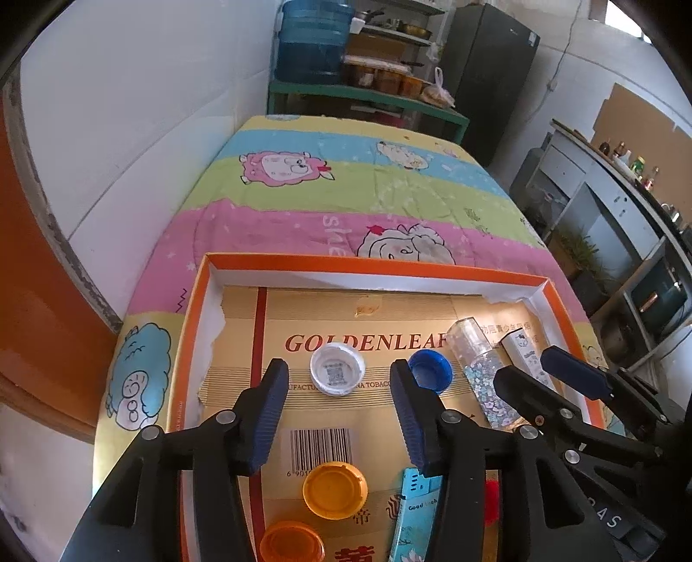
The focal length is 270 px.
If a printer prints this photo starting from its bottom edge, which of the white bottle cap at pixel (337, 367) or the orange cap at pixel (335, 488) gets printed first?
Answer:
The orange cap.
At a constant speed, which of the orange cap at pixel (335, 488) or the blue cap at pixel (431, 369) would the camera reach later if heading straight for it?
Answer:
The blue cap.
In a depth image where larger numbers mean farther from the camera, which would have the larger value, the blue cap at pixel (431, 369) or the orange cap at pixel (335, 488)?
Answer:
The blue cap.
